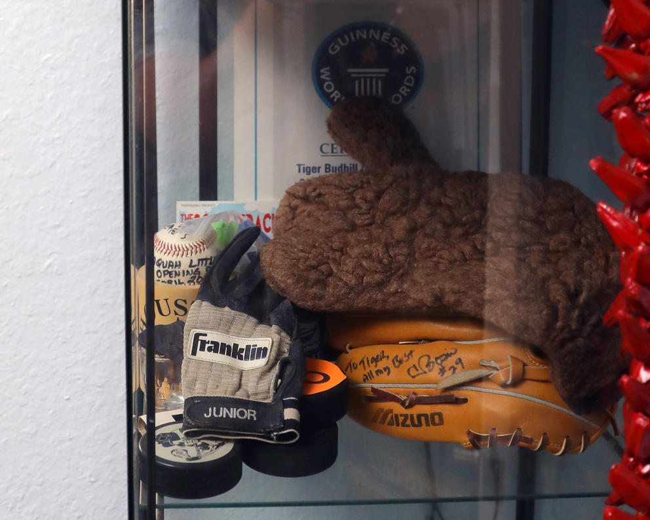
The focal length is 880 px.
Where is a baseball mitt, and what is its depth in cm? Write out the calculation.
Location: (455, 386)
Edge pixels: (331, 344), (614, 427)
Apparent span = sqrt((614 - 331)**2 + (427 - 344)**2) = 295 px
True span ~ 23.2 cm
Depth = focal length * true span / apparent span = 880 * 23.2 / 295 = 69.2 cm
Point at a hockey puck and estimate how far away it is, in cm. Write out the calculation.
Location: (191, 464)
Edge pixels: (138, 452), (240, 474)
Apparent span = sqrt((240 - 138)**2 + (474 - 452)**2) = 104 px
True span ~ 8.2 cm
Depth = focal length * true span / apparent span = 880 * 8.2 / 104 = 69.4 cm
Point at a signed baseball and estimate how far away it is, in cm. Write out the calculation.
Location: (184, 253)
Edge pixels: (155, 280), (211, 226)
Apparent span = sqrt((211 - 155)**2 + (280 - 226)**2) = 78 px
True span ~ 6.4 cm
Depth = focal length * true span / apparent span = 880 * 6.4 / 78 = 72.2 cm
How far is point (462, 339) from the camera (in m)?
0.691
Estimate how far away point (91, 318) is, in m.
0.947
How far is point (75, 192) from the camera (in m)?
0.932
